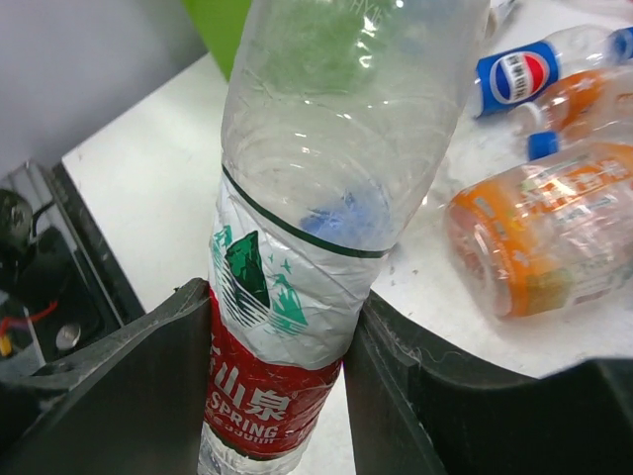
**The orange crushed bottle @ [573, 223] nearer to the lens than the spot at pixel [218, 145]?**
yes

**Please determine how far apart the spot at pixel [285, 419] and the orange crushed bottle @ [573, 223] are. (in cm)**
27.4 cm

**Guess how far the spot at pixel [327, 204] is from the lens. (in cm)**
9.5 cm

